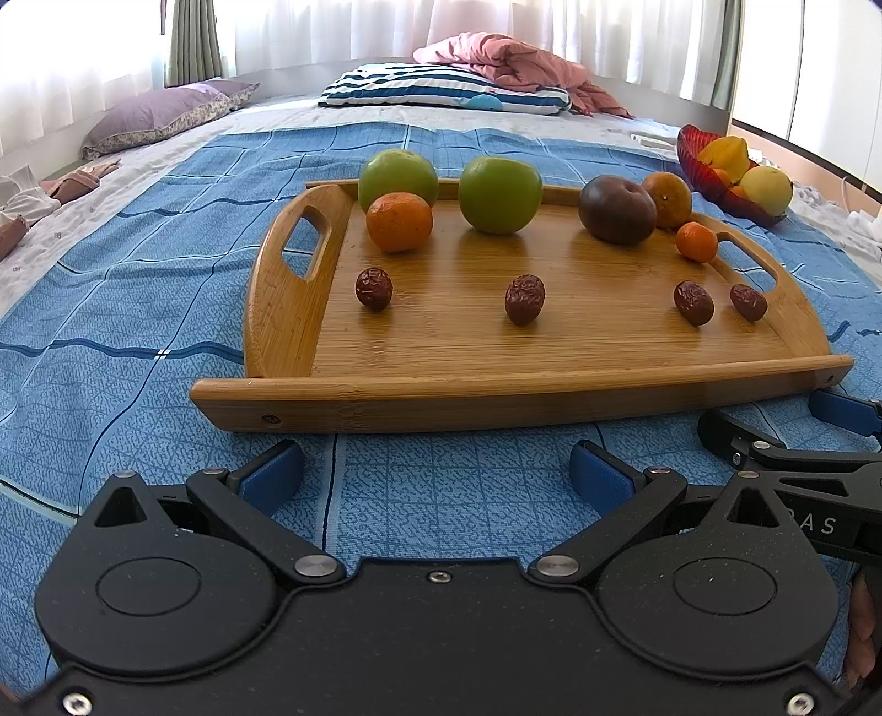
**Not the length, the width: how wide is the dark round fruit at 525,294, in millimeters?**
19mm

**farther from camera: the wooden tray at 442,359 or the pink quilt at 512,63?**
the pink quilt

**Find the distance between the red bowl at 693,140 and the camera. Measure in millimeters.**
500mm

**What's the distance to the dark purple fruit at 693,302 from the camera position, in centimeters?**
20.9cm

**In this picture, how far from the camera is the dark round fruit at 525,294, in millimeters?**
198mm

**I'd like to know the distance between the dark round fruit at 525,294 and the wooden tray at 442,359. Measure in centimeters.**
5.3cm

